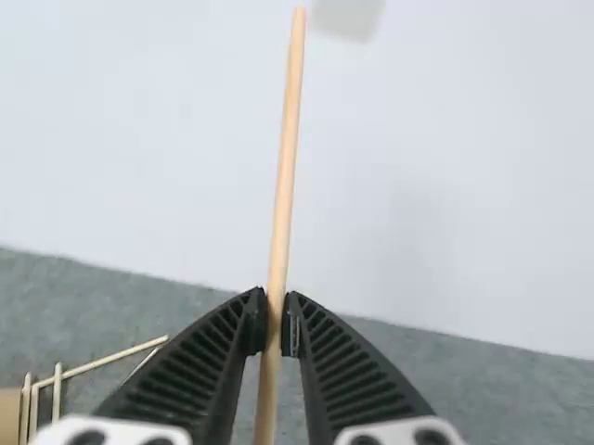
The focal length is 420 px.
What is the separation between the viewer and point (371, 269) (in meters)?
0.515

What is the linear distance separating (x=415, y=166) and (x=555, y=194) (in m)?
0.143

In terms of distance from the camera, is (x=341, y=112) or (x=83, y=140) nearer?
(x=341, y=112)

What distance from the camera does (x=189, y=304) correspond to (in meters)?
0.518

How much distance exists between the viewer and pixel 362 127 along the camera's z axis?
0.411 metres

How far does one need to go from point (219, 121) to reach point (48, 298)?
0.294m

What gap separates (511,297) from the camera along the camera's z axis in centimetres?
51.2

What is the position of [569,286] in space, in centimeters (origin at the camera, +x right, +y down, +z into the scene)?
(30.7, 7.3, 49.1)

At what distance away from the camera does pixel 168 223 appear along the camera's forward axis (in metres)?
0.517

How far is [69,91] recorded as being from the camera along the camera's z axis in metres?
0.426

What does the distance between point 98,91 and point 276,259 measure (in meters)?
0.379

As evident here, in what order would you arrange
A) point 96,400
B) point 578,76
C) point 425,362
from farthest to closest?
point 425,362
point 96,400
point 578,76

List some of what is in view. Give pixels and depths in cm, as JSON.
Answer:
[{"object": "plain white wall", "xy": [445, 167], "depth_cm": 42.4}]

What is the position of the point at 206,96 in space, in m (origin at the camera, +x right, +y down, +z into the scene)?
(-0.099, -0.125, 0.416)

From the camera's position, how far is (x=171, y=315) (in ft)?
1.644

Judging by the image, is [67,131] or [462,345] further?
[462,345]

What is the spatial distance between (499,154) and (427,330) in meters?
0.257

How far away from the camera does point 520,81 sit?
36.7 centimetres
